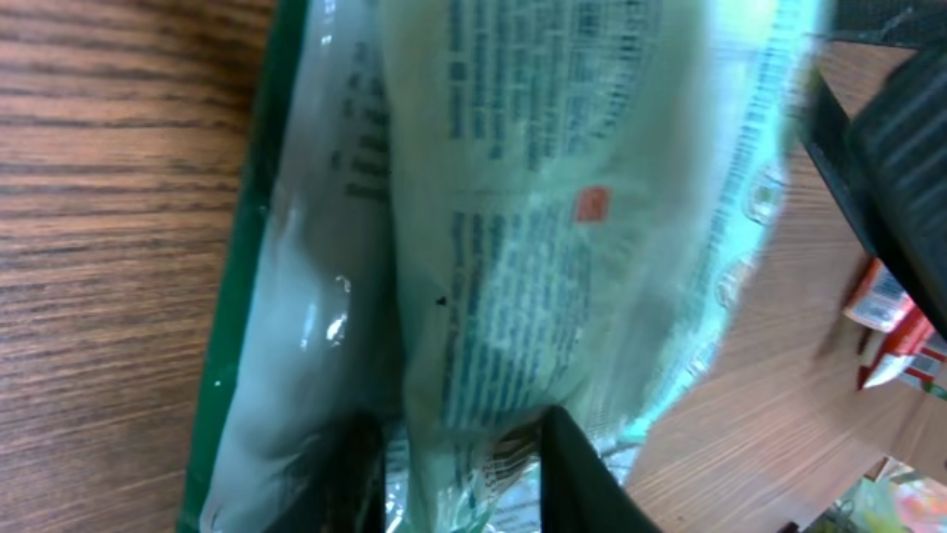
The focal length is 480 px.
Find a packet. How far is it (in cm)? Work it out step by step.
Pixel: (304, 348)
Edge pixels: (228, 257), (392, 286)
Apparent size = √((392 - 228)² + (286 - 257)²) = 167 px
Actual size ≈ 2.8 cm
Depth = focal length · actual size / apparent size = 480 · 2.8 / 167 = 8.0 cm
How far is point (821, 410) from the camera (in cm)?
35.5
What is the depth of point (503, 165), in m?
0.082
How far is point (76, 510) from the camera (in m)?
0.080
